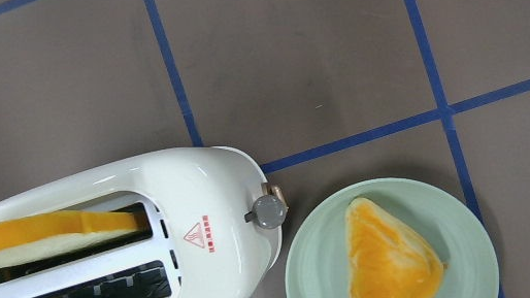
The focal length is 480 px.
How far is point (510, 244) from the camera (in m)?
0.47
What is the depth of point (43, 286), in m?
0.34
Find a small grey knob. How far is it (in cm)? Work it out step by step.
Location: (268, 209)
Endpoints: (253, 203), (281, 223)
Size in the image = √((281 − 253)² + (223 − 203)²) = 34 px
True size ≈ 2.4 cm
Depth = focal length × true size / size in the image = 480 × 2.4 / 34 = 33.9 cm
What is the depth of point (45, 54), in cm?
48.9
